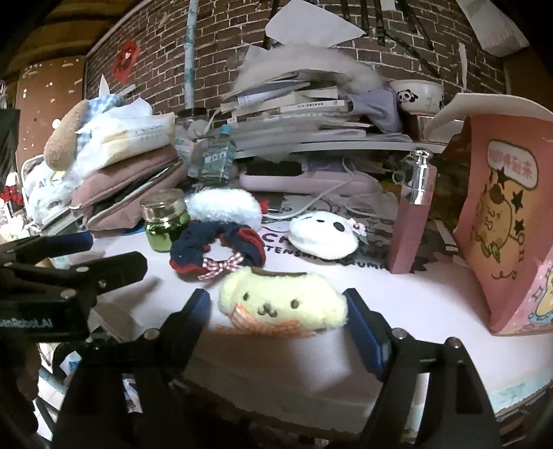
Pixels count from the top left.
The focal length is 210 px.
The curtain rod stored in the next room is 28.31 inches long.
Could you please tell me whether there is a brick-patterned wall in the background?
Yes, there is.
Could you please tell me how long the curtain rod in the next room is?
The curtain rod is 28.31 inches long.
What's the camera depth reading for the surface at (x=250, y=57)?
Roughly 45.2cm.
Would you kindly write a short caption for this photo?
A black gripper reaches around a small pale object on a cluttered white table.
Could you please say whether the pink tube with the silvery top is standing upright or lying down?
The pink tube is standing upright on the table.
